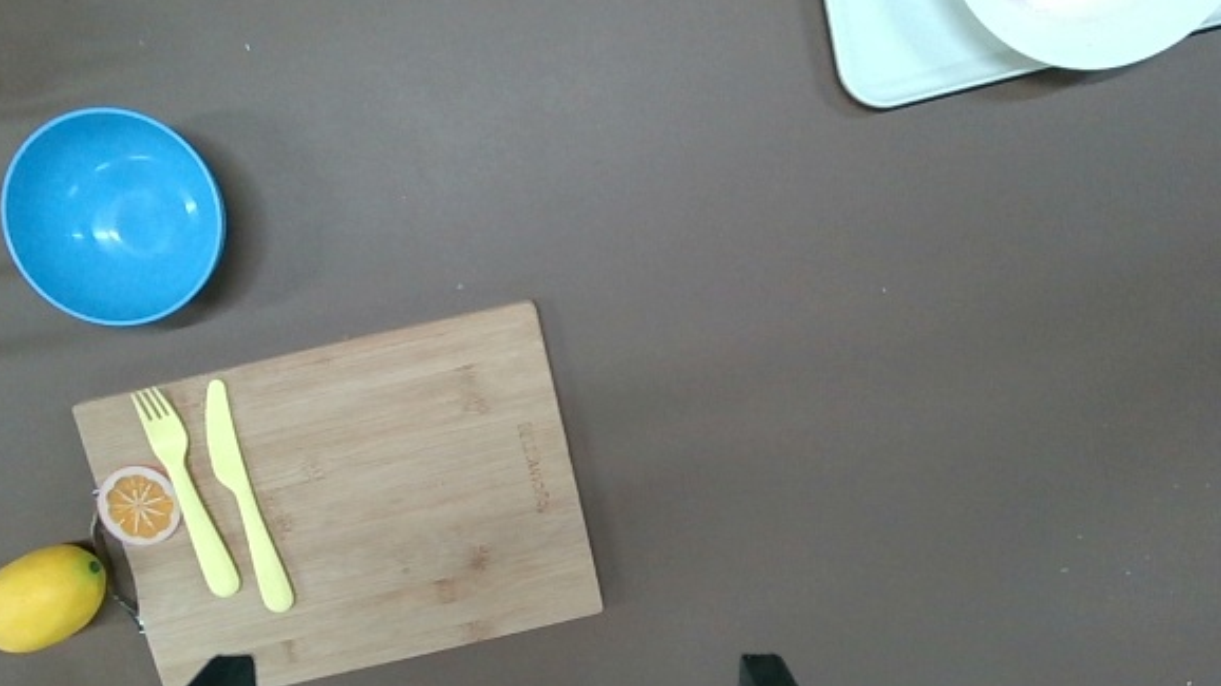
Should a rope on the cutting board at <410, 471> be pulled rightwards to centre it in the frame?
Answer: yes
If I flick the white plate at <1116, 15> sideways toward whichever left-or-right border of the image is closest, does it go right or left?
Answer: right
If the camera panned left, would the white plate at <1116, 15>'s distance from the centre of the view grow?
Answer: yes
